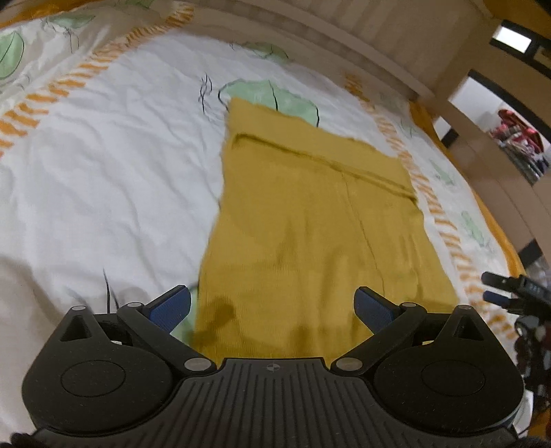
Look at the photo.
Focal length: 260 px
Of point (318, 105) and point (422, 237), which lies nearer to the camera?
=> Point (422, 237)
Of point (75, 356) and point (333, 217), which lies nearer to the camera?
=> Point (75, 356)
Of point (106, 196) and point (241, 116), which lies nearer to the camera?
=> Point (106, 196)
